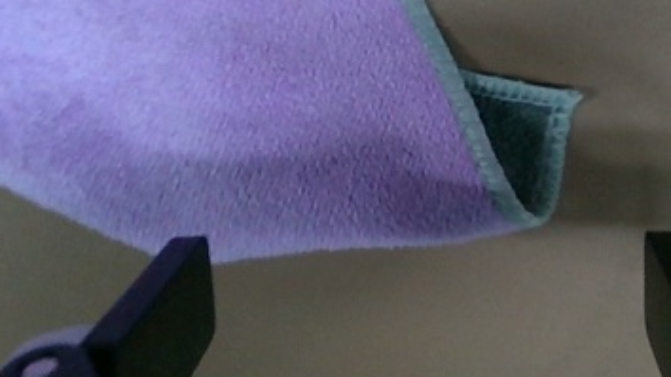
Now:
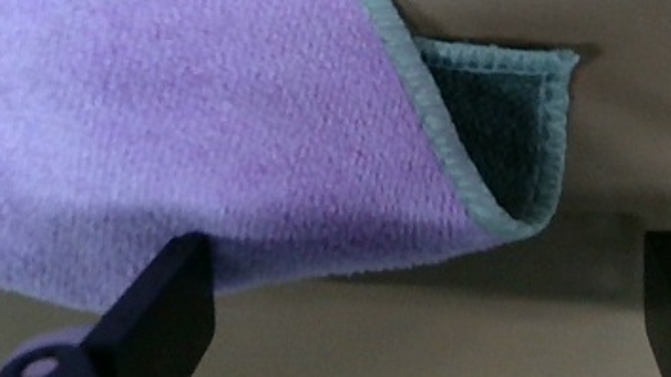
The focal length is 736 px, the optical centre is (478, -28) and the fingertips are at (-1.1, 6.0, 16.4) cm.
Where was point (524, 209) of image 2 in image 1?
[530, 206]
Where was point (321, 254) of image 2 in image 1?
[373, 229]
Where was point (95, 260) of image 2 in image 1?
[188, 221]
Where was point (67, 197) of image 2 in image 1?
[176, 168]
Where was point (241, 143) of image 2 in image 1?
[319, 139]
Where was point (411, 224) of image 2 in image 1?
[447, 210]
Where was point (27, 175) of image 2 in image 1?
[145, 147]
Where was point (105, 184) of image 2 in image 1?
[208, 160]
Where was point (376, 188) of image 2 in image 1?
[421, 181]
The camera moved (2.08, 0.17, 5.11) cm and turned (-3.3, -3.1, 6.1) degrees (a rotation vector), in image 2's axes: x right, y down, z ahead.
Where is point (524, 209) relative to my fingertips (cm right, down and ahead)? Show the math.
Match in image 1: (530, 206)
Lens distortion: small
Corrected for the turn = (530, 206) rotated by (3.3, 3.1, -6.1) degrees = (591, 153)
Shift in x = 591 - 524 = 67 px
Pixels from centre = 591 - 478 = 113 px
Depth = (focal length · move right - pixels from centre · move ahead) / shift = (736 · 2.08 - 113 · 5.11) / 67 = (1530.88 - 577.43) / 67 = 953.45 / 67 = 14.2 cm
Right of the camera = (x - centre x) · depth / focal length = (524 - 478) · 14.2 / 736 = 0.9 cm
Down from the camera = (y - centre y) · depth / focal length = (209 - (-28)) · 14.2 / 736 = 4.6 cm
Offset = (right, down, depth) - fingertips = (0.9, 4.6, 14.2) - (-1.1, 6.0, 16.4) = (2.0, -1.4, -2.2) cm
Between the fingers? maybe
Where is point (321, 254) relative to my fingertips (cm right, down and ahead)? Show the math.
Match in image 1: (373, 229)
Lens distortion: small
Corrected for the turn = (373, 229) rotated by (3.3, 3.1, -6.1) degrees = (440, 189)
Shift in x = 440 - 321 = 119 px
Pixels from centre = 440 - 478 = -38 px
Depth = (focal length · move right - pixels from centre · move ahead) / shift = (736 · 2.08 - (-38) · 5.11) / 119 = (1530.88 - (-194.18)) / 119 = 1725.06 / 119 = 14.5 cm
Right of the camera = (x - centre x) · depth / focal length = (321 - 478) · 14.5 / 736 = -3.1 cm
Down from the camera = (y - centre y) · depth / focal length = (254 - (-28)) · 14.5 / 736 = 5.6 cm
Offset = (right, down, depth) - fingertips = (-3.1, 5.6, 14.5) - (-1.1, 6.0, 16.4) = (-2.0, -0.4, -1.9) cm
Between the fingers? maybe
